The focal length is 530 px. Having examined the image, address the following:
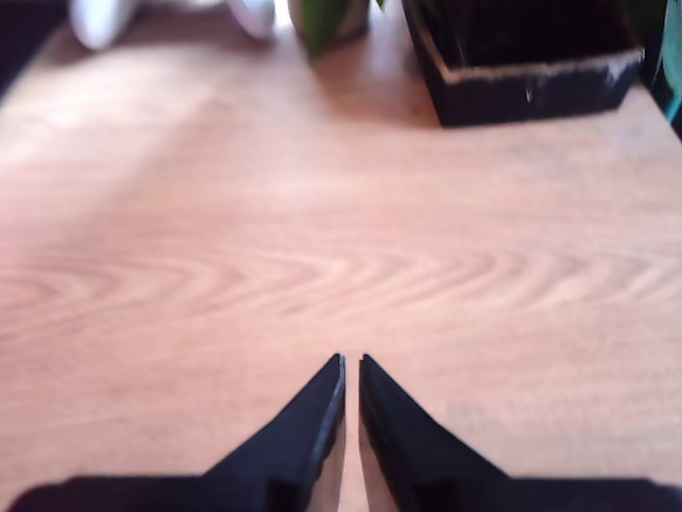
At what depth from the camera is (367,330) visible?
0.839 ft

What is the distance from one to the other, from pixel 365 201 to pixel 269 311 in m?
0.087

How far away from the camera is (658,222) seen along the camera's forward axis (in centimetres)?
28.4

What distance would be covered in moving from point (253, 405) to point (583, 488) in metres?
0.197

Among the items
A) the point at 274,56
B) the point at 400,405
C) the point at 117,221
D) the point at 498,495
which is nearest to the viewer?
the point at 498,495

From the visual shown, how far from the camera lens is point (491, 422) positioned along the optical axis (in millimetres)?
225

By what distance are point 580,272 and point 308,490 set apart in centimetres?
22.7

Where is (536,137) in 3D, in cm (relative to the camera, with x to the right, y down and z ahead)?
(12.1, -7.4, 33.0)

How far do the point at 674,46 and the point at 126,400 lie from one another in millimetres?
402

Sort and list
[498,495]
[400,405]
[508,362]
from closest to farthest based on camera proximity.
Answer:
[498,495]
[400,405]
[508,362]

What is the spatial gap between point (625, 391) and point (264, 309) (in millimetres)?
168

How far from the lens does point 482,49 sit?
1.177 ft

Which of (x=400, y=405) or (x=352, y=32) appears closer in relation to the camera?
(x=400, y=405)

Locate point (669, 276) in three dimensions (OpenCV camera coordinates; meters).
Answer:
(0.162, 0.010, 0.263)

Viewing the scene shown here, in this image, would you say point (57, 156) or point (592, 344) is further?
point (57, 156)

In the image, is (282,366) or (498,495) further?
(282,366)

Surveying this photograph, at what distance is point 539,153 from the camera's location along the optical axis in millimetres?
321

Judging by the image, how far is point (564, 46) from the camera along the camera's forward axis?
365 millimetres

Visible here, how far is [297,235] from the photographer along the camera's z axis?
0.294m

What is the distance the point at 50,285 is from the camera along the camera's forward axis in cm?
28.4

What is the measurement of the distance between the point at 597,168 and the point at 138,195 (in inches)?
10.65

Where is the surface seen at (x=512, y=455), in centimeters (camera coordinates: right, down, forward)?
(7.0, 8.1, 21.7)

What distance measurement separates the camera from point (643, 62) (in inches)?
13.24
